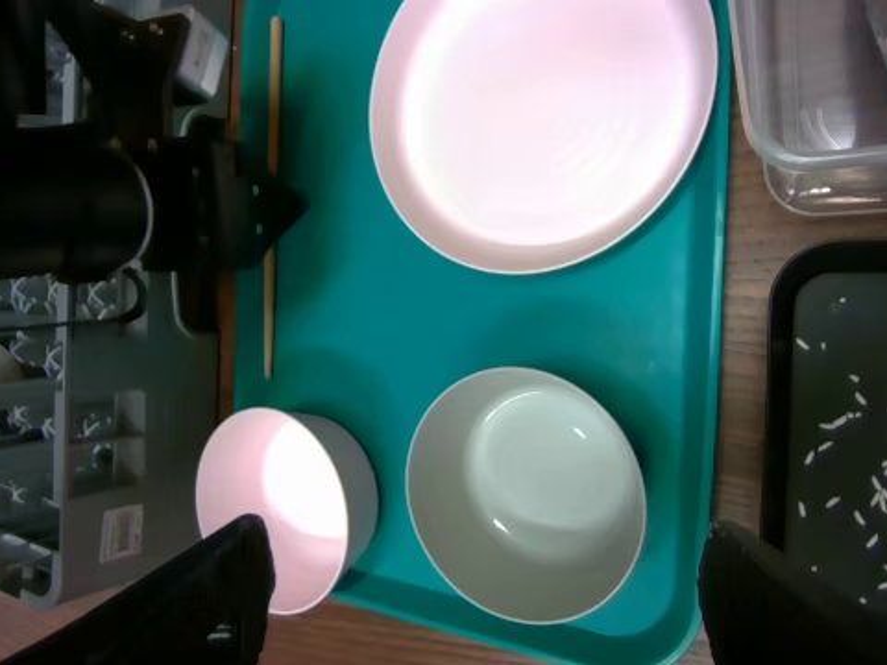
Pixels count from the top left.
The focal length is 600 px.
Query: Sweeping sideways from the photo's centre, which direction gets you to the smaller pink dish at x=285, y=471 before you hit the edge, right or left?
Result: Left.
Query: If you cut the picture in two and binned the half with the part of the smaller pink dish at x=285, y=471, which half, right or left, did you bin?
Result: Left.
